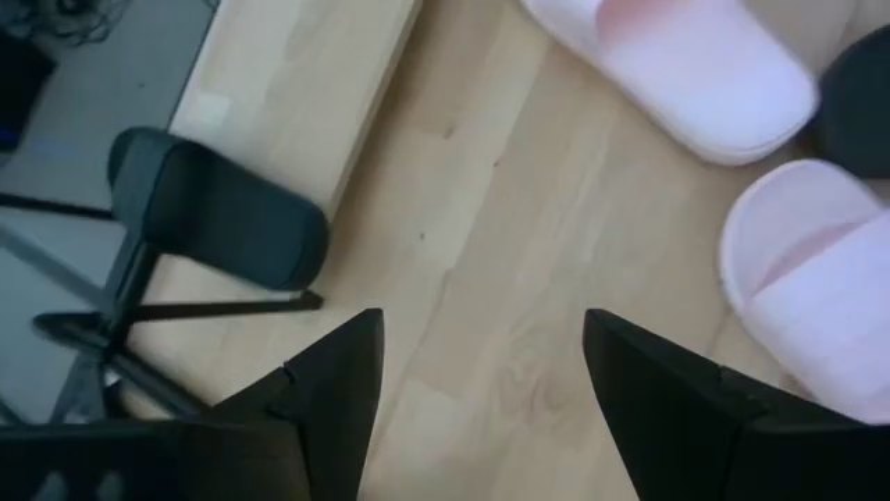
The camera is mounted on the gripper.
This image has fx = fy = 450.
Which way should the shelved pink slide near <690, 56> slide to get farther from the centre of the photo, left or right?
right

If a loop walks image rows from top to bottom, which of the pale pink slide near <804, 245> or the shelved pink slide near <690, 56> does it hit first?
the shelved pink slide

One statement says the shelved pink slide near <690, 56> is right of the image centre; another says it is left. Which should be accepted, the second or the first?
the first

